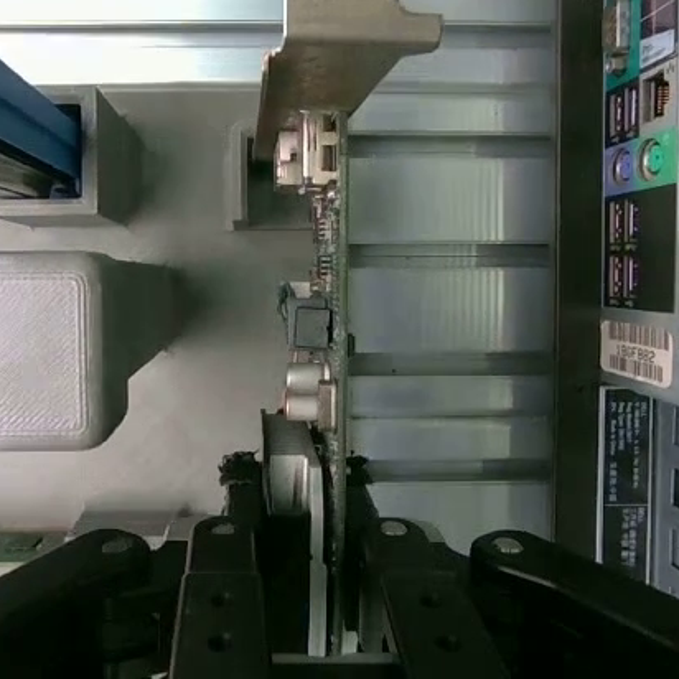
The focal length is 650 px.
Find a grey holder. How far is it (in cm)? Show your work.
Position in the image: (32, 341)
Edges: (43, 252), (43, 449)
Size in the image = 449 - 252 = 197 px
Real size: about 2.8 cm
Distance from the camera = focal length * real size / size in the image = 650 * 2.8 / 197 = 9.2 cm
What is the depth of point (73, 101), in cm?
19.0
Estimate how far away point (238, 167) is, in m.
0.19
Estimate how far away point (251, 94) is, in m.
0.23
